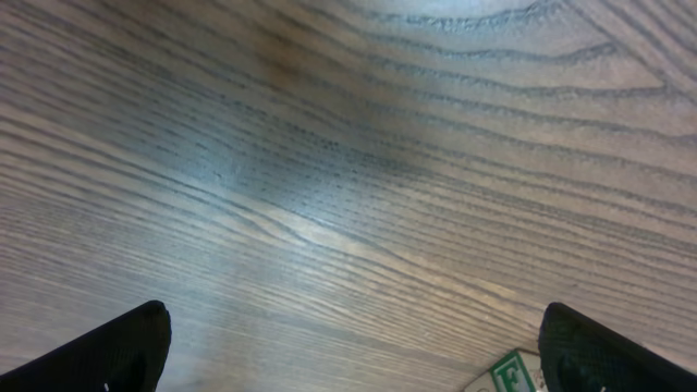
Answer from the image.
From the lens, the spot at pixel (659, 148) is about 6 inches away.
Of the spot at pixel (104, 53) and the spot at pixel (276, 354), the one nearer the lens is the spot at pixel (104, 53).
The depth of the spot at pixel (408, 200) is 6 inches.
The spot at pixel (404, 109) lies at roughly 5 inches from the camera.
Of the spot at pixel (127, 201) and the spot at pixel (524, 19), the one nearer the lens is the spot at pixel (524, 19).
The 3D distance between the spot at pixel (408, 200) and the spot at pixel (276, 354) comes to 6 inches.
